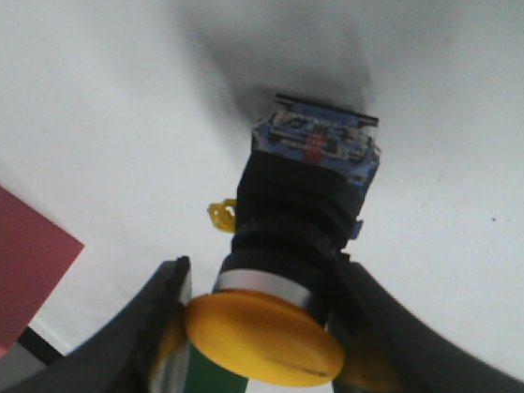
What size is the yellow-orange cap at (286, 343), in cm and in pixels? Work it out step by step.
Real size ≈ 3.6 cm
Endpoints: (186, 315), (343, 360)
Apparent size = √((343 - 186)² + (360 - 315)²) = 163 px
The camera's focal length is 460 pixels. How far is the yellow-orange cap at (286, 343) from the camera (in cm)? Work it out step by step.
Distance from the camera = focal length × real size / apparent size = 460 × 3.6 / 163 = 10.2 cm
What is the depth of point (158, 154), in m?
0.183
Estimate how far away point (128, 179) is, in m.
0.198
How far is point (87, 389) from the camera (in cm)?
6.5
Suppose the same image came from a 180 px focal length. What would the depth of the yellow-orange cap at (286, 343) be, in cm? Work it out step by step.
Distance from the camera = focal length × real size / apparent size = 180 × 3.6 / 163 = 4.0 cm
